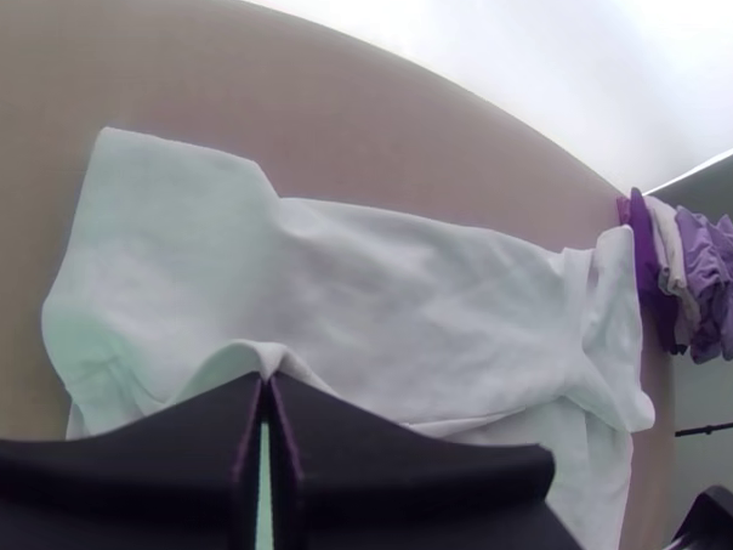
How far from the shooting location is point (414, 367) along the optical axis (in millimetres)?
222

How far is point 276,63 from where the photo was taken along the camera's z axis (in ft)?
0.82

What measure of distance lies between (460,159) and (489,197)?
40mm

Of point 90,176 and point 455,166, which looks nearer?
point 90,176

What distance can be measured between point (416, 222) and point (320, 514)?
229mm

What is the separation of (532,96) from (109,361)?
0.65 m

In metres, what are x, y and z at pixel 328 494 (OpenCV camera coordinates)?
(-0.003, 0.022, 0.038)

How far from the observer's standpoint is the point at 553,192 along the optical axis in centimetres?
43.4

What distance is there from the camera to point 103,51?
180mm

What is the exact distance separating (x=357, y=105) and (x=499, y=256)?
14.8 cm

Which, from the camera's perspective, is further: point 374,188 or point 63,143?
point 374,188

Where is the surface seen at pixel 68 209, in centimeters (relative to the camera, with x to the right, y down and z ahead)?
(-13.4, -3.1, 15.4)

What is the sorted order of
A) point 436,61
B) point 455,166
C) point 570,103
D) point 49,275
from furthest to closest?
point 570,103
point 436,61
point 455,166
point 49,275

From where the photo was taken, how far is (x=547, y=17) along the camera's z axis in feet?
1.70

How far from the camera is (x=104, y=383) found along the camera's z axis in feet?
0.44

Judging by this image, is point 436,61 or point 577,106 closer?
point 436,61

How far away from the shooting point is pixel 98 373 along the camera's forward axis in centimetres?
13.2

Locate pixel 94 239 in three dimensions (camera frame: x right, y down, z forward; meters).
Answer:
(-0.109, -0.015, 0.143)

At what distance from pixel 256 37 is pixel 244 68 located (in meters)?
0.04

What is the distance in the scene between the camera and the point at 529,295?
31.6cm

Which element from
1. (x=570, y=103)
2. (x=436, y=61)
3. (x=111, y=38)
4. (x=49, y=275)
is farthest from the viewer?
(x=570, y=103)

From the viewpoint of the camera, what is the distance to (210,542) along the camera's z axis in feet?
0.11

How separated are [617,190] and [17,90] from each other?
779mm
